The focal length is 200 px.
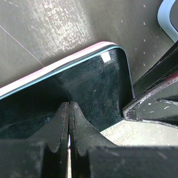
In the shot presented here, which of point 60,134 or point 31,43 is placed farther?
point 31,43

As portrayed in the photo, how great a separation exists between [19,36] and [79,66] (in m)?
0.048

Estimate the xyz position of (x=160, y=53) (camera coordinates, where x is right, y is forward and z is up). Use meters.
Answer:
(0.070, 0.201, 0.036)

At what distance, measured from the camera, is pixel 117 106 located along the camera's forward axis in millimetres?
177

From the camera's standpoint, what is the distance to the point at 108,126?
18.2cm

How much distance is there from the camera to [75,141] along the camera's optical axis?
0.077 metres

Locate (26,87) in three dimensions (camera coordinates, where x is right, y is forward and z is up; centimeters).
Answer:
(-4.3, 13.3, 0.1)

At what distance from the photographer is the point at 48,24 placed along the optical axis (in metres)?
0.138

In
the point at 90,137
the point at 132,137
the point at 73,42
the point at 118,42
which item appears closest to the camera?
the point at 90,137

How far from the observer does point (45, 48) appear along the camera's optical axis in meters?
0.143

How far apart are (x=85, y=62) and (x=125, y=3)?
6.3 centimetres

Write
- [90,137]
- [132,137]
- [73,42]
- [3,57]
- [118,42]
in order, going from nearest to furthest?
[90,137], [3,57], [73,42], [118,42], [132,137]

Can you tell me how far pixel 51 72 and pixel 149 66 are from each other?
106 millimetres

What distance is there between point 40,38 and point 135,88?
0.317ft

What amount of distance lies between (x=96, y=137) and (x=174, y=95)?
8.9cm

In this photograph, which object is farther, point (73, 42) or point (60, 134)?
point (73, 42)

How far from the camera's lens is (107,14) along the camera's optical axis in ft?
0.521

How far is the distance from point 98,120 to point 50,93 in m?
0.053

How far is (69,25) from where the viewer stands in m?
0.146

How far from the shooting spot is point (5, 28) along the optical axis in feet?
0.411

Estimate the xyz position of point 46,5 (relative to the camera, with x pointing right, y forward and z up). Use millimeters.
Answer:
(-30, 133, 59)

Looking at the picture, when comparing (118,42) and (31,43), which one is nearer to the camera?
(31,43)

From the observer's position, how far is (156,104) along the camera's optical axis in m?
0.159
